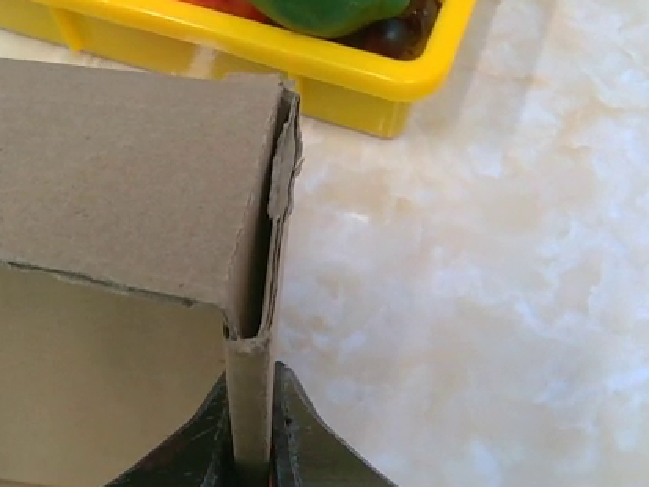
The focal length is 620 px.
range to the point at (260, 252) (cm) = 9.4
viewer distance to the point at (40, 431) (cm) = 18.7
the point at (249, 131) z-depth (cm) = 10.3
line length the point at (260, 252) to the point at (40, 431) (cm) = 13.6
